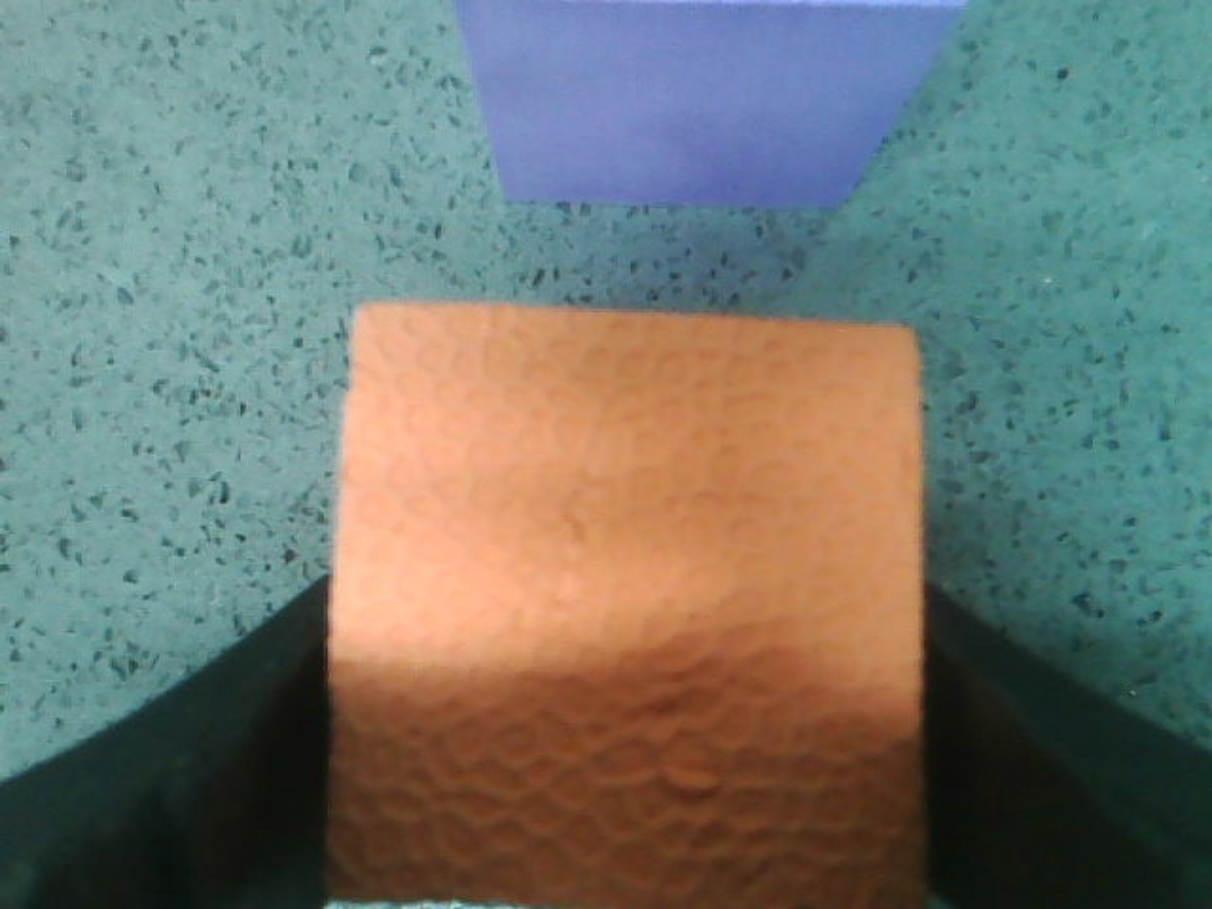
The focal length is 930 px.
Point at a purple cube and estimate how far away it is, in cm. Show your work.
Position in the image: (678, 103)
Opposite edges: (481, 103), (904, 103)
Size in the image = 904 - 481 = 423 px
Real size ≈ 5.9 cm
Depth = focal length * real size / size in the image = 930 * 5.9 / 423 = 13.0 cm
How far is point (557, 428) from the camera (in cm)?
9.6
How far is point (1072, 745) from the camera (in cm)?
7.5
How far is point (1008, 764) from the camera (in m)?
0.080
